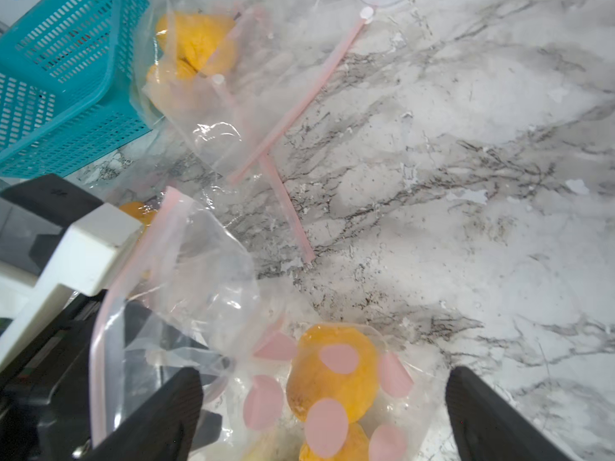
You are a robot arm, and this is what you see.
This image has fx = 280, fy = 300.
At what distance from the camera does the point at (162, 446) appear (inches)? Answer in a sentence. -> The range from the camera to the point at (162, 446) is 3.1 in.
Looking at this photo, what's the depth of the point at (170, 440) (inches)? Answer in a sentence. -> From where the picture was taken, the point at (170, 440) is about 3.3 in away.
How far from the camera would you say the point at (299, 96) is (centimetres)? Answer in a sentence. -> In this image, the depth of the point at (299, 96) is roughly 34.7 cm.
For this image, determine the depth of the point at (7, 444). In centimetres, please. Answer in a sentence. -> The range from the camera to the point at (7, 444) is 11.7 cm.
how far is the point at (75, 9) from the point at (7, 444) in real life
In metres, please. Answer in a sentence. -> From the point at (7, 444) to the point at (75, 9) it is 0.602 m.
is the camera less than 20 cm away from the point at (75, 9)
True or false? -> false
